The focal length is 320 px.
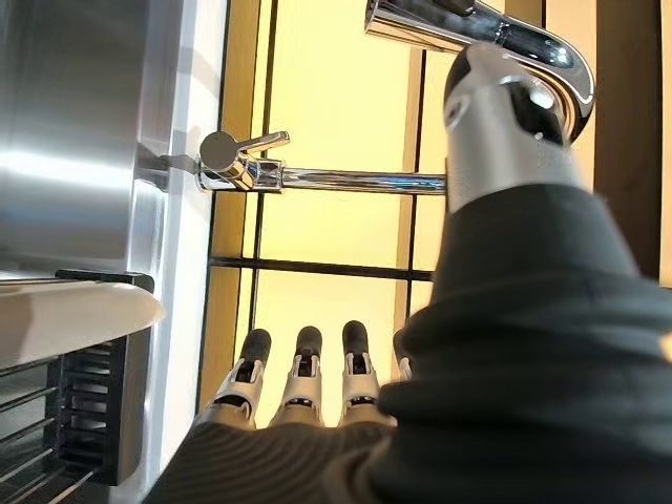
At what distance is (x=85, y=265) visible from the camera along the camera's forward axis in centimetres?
33.1

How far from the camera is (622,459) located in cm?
4.1

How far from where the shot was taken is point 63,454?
306 mm

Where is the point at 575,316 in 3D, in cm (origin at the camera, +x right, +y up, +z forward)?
(3.6, -0.9, 4.7)

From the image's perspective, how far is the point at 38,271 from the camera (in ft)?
1.077

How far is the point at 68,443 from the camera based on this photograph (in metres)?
0.307

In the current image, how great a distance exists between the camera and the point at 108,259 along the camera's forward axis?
33.2 centimetres

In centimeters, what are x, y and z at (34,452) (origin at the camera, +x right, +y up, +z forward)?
(-27.2, -18.1, 29.1)

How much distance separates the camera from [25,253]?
32.8 centimetres

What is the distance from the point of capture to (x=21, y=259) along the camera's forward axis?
0.328m
